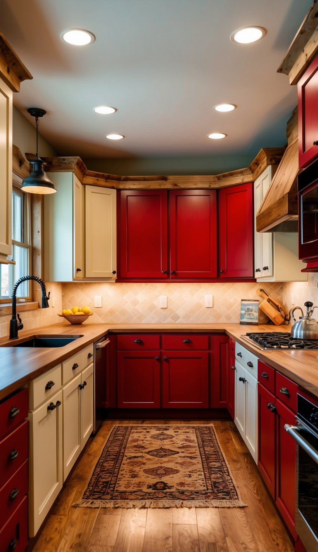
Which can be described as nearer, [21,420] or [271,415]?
[21,420]

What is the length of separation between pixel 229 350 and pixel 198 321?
74 centimetres

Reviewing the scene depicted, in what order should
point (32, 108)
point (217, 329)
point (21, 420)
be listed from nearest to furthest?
point (21, 420) → point (32, 108) → point (217, 329)

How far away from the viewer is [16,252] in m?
3.44

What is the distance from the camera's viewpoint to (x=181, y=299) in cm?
446

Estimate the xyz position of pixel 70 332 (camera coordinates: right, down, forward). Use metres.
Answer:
(-0.75, 0.48, 3.49)

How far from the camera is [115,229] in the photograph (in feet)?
13.9

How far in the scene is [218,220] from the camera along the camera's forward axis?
427 cm

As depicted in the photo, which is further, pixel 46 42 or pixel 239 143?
pixel 239 143

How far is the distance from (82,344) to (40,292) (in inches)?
42.7

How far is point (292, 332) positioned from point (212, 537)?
137cm

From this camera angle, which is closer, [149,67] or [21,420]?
[21,420]

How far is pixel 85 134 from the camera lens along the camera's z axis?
378cm

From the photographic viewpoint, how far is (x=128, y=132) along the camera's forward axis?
3.73 m

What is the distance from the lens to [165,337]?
3.93 meters

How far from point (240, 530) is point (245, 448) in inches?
43.8

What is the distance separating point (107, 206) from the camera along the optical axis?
4.22 m

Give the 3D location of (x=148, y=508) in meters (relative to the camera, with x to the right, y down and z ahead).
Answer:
(-0.06, 1.34, 2.39)

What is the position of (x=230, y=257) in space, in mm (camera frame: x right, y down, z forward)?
(724, -185, 4180)

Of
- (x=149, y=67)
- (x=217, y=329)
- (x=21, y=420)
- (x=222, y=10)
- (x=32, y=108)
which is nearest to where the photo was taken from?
(x=21, y=420)

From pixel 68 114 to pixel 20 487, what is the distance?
2711 millimetres

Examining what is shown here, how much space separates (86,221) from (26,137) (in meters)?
0.99

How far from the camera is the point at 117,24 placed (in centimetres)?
219
